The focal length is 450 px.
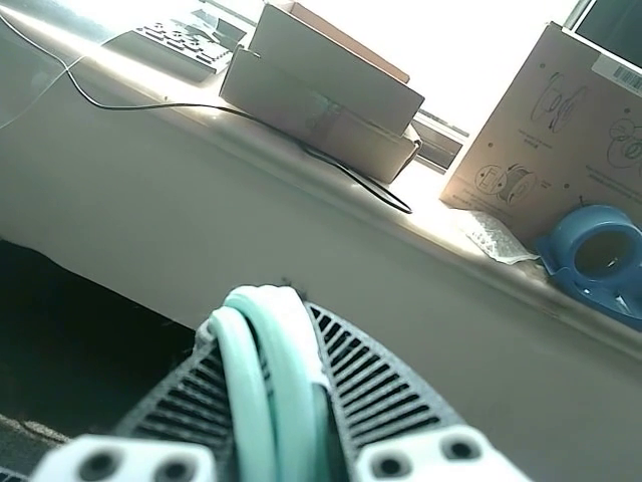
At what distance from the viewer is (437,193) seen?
510 mm

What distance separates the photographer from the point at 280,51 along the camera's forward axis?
40.7 cm

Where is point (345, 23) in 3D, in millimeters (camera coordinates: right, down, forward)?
(17, -308, 642)

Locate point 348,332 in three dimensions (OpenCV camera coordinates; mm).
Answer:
(4, 23, 114)

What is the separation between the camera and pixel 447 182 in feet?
1.623

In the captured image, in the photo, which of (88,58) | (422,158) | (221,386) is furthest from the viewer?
(422,158)

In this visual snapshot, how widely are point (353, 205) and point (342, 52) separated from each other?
0.447ft

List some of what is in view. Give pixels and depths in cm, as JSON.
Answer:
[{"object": "blue tape dispenser", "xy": [597, 251], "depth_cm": 47.1}]

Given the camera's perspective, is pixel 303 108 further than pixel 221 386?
Yes

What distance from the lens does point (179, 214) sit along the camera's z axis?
0.456m

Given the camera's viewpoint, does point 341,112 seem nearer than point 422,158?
Yes

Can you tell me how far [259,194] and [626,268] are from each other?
0.374 metres

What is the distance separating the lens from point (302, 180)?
422 millimetres

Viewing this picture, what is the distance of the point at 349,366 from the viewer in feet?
0.338

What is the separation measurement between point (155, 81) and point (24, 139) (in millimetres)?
149

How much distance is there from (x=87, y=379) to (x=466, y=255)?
386 millimetres

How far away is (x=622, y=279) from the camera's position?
1.533ft

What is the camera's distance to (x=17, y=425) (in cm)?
37.9
